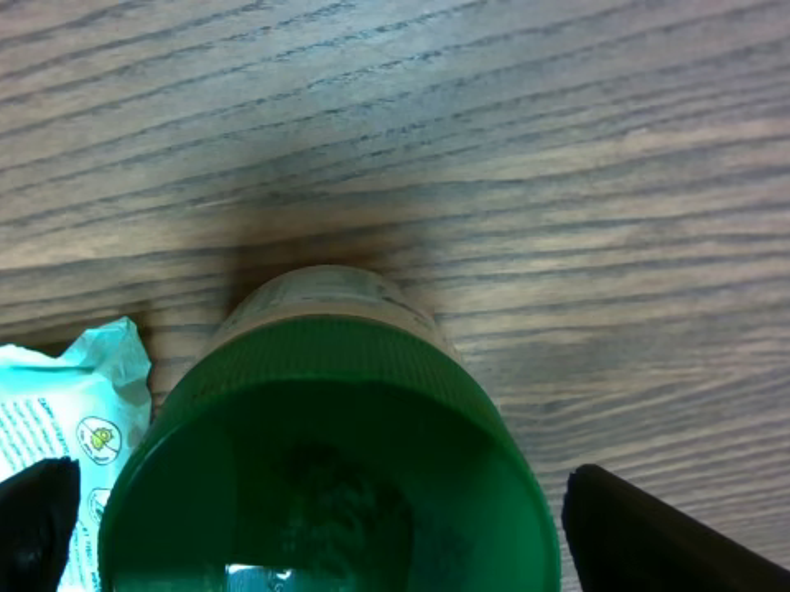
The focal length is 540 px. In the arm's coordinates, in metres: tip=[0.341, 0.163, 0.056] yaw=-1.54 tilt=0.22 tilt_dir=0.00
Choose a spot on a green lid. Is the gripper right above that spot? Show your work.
Green lid: pixel (326, 474)
Going straight down, the gripper lands at: (323, 489)
Error right in the image ≈ 0.001 m
Error up in the image ≈ 0.018 m
Image right, in the arm's axes = (cos(yaw), sin(yaw)) = (cos(-1.54), sin(-1.54)) = (0.031, -1.000)
Image up, in the arm's axes = (-sin(yaw), cos(yaw)) = (1.000, 0.031)
Move = error right × image right + error up × image up = 0.001 × (0.031, -1.000) + 0.018 × (1.000, 0.031) = (0.018, 0.000) m
Goal = tip + move = (0.341, 0.163) + (0.018, 0.000) = (0.359, 0.163) m
Distance to move = √(0.018² + 0.000²) = 0.018 m
Lined up (within 0.02 m)? 0.018 < 0.02, so yes
